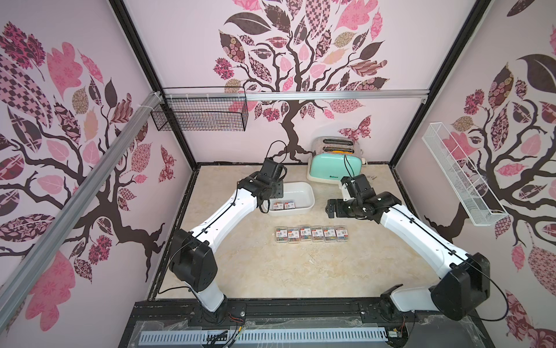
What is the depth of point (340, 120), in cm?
106.8
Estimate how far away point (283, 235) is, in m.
0.930
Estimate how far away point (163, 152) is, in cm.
97.5
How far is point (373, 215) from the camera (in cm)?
57.9
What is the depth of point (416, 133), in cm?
108.0
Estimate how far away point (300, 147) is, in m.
1.205
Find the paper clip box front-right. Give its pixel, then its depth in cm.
(342, 235), 92.8 cm
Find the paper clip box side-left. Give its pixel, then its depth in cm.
(294, 233), 93.0 cm
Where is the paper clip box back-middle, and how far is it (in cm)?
(330, 231), 93.0 cm
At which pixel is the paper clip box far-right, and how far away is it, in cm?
(305, 231), 93.3 cm
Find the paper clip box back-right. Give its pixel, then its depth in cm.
(318, 232), 93.3 cm
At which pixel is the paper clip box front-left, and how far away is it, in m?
(281, 232), 0.931 m
